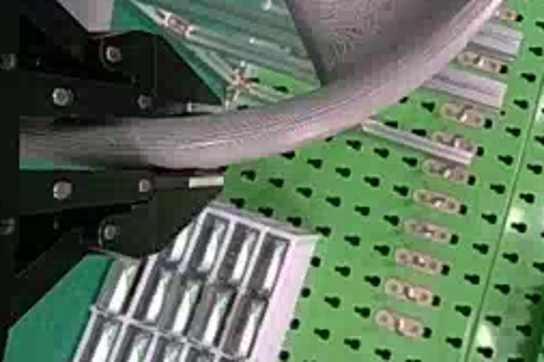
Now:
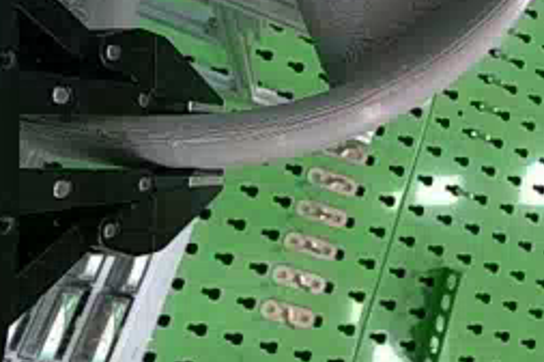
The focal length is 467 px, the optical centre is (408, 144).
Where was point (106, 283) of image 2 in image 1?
[248, 287]
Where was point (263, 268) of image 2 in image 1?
[376, 280]
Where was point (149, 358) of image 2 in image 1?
[283, 356]
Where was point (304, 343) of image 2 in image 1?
[415, 353]
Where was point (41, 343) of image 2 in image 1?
[204, 332]
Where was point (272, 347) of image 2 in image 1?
[386, 354]
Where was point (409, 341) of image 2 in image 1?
[516, 358]
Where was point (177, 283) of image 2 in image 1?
[305, 291]
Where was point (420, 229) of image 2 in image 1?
[523, 246]
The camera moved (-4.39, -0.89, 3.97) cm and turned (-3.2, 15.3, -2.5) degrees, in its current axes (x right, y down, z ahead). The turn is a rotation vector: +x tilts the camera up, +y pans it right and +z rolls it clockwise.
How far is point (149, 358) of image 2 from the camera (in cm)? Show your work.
Same point in image 1: (283, 356)
Lens distortion: small
Without the rotation = (283, 356) rotated by (3.2, -15.3, 2.5) degrees = (131, 339)
Disparity in y = 339 - 358 = -19 px
Pixels from centre = 339 - 144 = 195 px
Depth = (focal length * move down - pixels from centre * move ahead) / disparity = (467 * (-0.89) - 195 * 3.97) / (-19) = (-415.63 - 774.15) / (-19) = -1189.78 / (-19) = 62.6 cm
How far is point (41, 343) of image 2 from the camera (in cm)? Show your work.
Same point in image 1: (204, 332)
Lens distortion: too large to triangulate
Estimated depth ~ 45.0 cm
